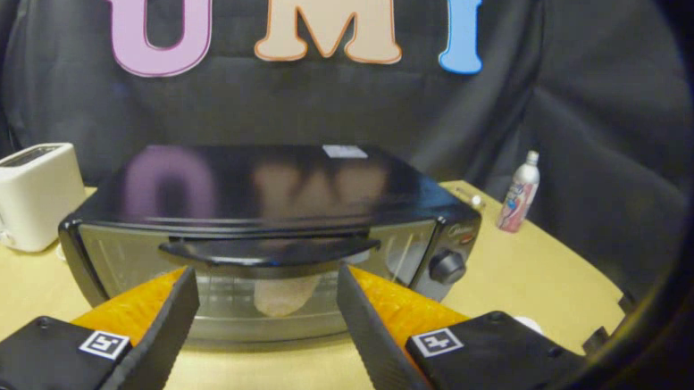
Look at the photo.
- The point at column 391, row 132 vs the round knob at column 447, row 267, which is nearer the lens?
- the round knob at column 447, row 267
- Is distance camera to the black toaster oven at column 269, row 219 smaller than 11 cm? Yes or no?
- no
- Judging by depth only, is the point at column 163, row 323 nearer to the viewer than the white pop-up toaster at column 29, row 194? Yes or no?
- yes
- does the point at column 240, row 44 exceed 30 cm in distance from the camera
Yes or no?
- yes
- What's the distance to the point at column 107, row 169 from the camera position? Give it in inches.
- 21.7 in
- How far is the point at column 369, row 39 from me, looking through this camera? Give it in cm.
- 59.2 cm
